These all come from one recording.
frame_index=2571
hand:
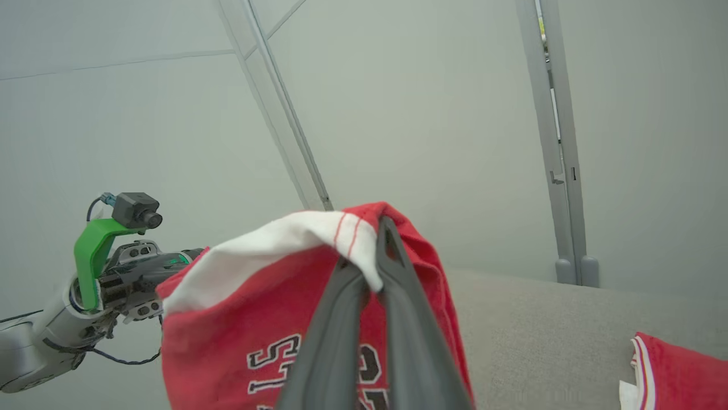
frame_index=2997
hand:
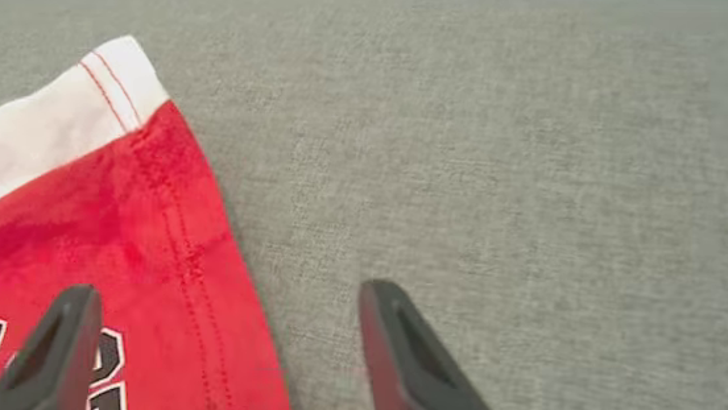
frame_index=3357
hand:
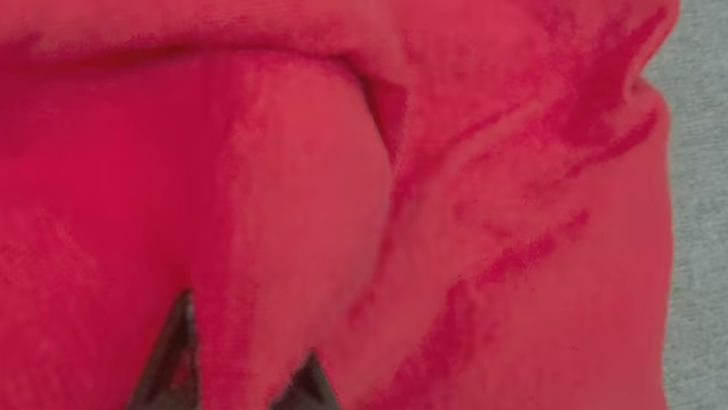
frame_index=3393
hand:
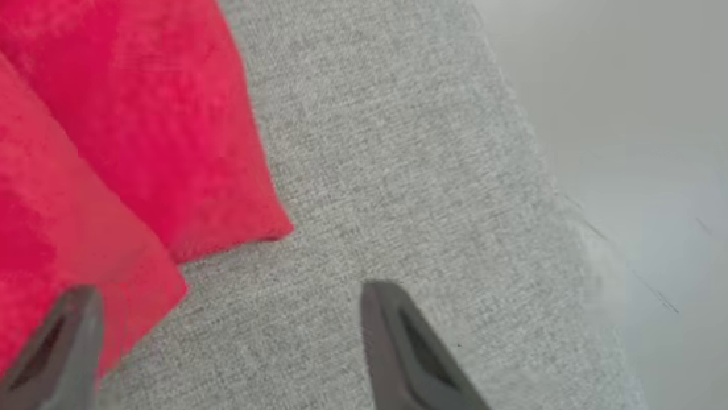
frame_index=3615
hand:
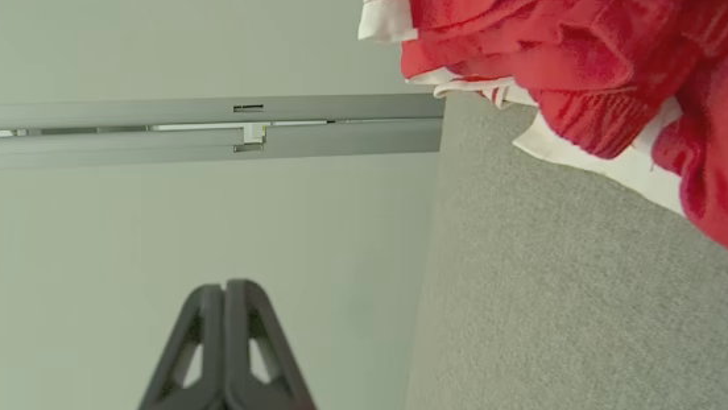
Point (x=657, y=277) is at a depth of 21.2 centimeters.
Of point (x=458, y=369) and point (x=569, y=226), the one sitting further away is point (x=458, y=369).
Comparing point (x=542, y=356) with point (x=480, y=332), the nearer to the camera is point (x=542, y=356).
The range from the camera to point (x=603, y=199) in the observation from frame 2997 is 18.1 centimeters.
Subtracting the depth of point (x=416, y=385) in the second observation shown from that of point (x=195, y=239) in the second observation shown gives 8.0 centimeters.
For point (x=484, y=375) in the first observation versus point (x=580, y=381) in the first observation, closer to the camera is point (x=580, y=381) in the first observation.
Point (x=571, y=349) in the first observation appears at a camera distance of 35.1 centimeters.
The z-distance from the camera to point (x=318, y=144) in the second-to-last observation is 14.1 centimeters.
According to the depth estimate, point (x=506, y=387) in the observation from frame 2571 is 34.5 centimeters from the camera.
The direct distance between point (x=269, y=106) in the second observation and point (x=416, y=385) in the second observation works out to 14.5 centimeters.
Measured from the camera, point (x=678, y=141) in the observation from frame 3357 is 15.2 centimeters away.
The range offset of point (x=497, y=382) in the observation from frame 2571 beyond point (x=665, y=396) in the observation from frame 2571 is 13.0 centimeters.
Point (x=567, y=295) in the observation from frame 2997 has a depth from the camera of 16.5 centimeters.
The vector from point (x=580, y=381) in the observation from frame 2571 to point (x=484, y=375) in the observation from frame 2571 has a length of 11.0 centimeters.
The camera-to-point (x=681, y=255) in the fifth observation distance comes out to 20.3 centimeters.
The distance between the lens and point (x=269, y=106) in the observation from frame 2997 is 21.5 centimeters.
